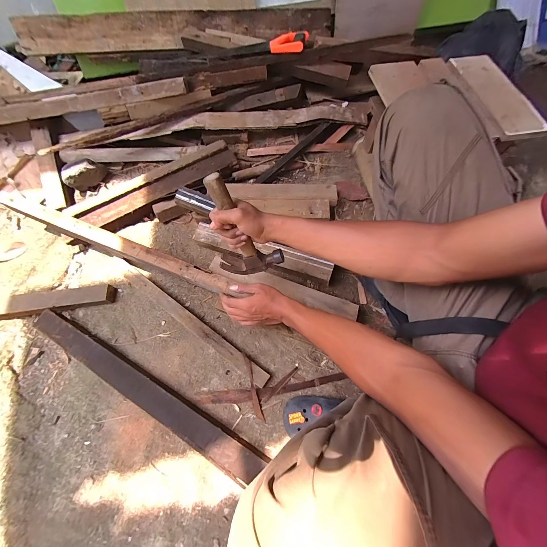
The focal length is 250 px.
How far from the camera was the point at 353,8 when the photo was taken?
0.841 meters

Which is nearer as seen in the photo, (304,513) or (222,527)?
(304,513)

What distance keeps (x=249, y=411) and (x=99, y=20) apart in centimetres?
127.4

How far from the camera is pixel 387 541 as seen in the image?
0.135 meters

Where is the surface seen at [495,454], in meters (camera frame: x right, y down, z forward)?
(0.163, 0.132, 0.180)

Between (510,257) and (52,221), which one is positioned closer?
(510,257)

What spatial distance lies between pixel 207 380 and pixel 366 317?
42.9 centimetres

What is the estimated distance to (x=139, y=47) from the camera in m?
0.839

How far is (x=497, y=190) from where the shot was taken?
32.8cm

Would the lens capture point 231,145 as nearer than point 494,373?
No

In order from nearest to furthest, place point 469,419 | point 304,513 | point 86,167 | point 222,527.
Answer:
1. point 304,513
2. point 469,419
3. point 222,527
4. point 86,167

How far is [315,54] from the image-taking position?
0.773m

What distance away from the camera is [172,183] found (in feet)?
2.491

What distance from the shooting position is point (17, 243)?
746 millimetres

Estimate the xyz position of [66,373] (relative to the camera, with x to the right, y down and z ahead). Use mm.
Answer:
(-505, 244, 599)

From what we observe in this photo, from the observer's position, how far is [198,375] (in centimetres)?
58.0

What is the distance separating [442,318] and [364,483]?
0.303 metres

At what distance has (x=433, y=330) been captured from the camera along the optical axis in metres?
0.385

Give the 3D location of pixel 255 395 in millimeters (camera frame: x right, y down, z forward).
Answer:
(-40, 277, 554)

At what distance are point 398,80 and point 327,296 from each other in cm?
53.3

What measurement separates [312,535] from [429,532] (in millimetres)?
80

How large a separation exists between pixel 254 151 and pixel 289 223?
0.575 meters

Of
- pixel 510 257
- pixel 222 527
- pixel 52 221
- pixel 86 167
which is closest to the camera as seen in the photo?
pixel 510 257
